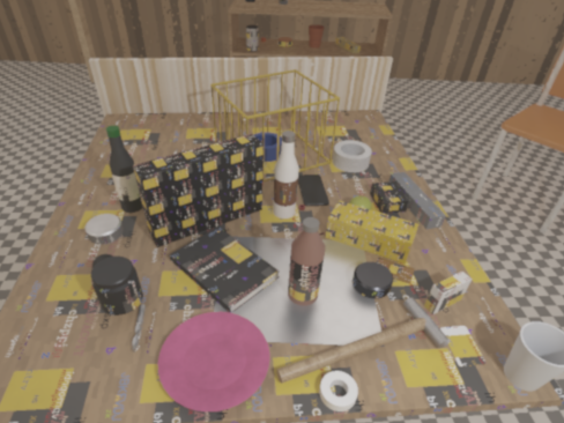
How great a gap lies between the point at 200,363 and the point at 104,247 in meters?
0.41

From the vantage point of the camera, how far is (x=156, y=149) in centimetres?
131.5

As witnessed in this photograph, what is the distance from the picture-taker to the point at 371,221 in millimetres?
955

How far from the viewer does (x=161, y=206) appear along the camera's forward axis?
890 millimetres

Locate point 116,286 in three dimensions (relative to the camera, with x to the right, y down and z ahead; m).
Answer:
(-0.317, 0.142, 0.737)

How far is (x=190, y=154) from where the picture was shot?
0.90 metres

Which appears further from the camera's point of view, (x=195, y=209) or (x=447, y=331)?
(x=195, y=209)

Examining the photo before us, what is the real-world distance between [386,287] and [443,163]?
2.04 meters

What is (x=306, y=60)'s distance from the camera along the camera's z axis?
4.826ft

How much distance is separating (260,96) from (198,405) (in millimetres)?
1176

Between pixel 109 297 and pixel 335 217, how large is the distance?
1.746ft

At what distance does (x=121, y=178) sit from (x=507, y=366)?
92.5 centimetres

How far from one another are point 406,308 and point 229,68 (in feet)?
3.47

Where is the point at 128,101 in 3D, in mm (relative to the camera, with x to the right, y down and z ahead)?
(-576, -413, 1491)

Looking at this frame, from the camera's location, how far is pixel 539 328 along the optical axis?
2.302 feet

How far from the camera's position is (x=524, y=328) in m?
0.69

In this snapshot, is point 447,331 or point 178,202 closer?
point 447,331

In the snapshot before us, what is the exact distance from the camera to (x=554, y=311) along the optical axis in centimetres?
171.5

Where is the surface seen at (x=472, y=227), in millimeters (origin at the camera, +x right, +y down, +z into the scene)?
(1006, 85, 2141)

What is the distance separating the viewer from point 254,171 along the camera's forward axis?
3.252ft
